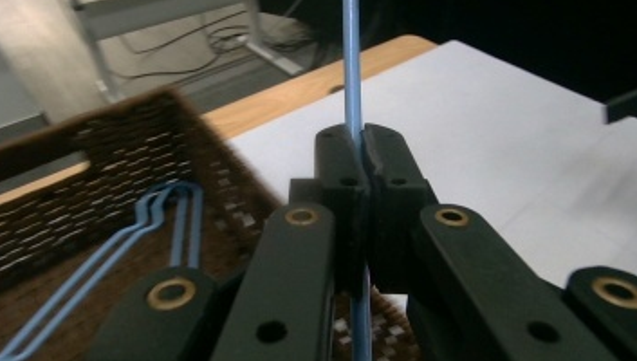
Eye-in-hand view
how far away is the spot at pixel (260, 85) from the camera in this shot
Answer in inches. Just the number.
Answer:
73.0
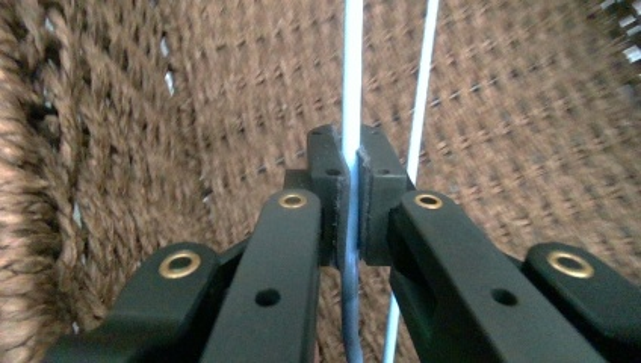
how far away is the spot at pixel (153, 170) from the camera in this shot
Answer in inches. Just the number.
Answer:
4.8
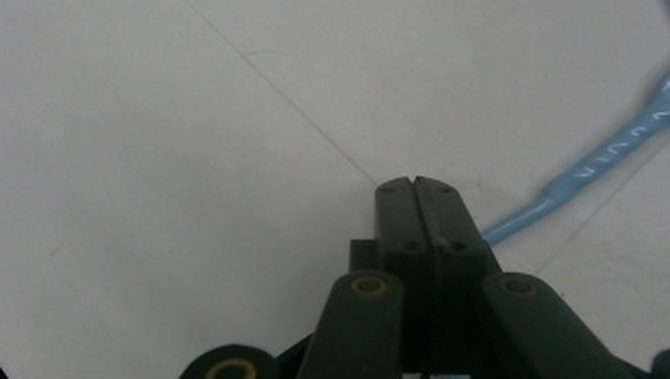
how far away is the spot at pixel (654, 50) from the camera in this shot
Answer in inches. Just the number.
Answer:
4.1
